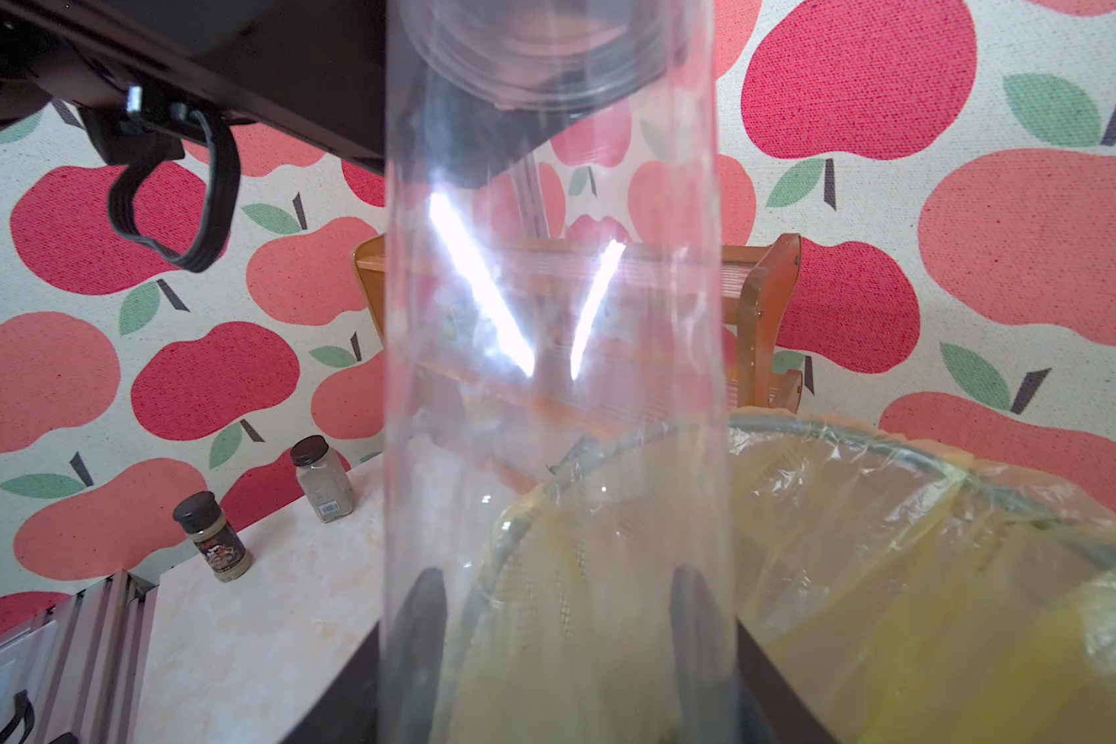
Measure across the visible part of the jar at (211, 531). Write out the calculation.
True size ~ 11.2 cm
Edges: (187, 498), (242, 574)
Size in the image = sqrt((242 - 187)**2 + (574 - 498)**2) = 94 px
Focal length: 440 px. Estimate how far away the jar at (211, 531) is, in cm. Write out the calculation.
Distance = focal length * true size / size in the image = 440 * 11.2 / 94 = 52.4 cm
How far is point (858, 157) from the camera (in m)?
0.410
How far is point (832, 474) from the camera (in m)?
0.204
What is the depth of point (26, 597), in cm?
56.3
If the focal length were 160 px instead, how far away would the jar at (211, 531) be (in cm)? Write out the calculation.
Distance = focal length * true size / size in the image = 160 * 11.2 / 94 = 19.1 cm
